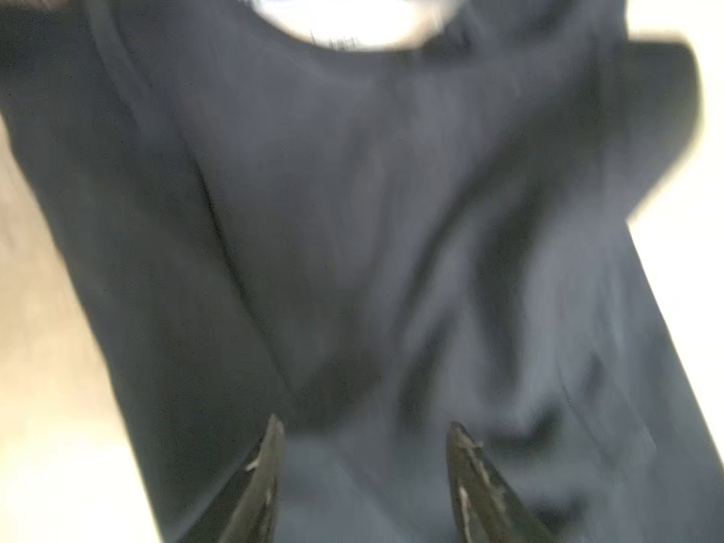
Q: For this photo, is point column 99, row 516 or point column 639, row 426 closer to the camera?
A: point column 99, row 516
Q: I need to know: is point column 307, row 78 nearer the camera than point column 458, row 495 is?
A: no
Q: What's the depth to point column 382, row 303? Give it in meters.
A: 0.128
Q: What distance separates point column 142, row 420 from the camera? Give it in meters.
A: 0.112
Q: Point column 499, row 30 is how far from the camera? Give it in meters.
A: 0.143
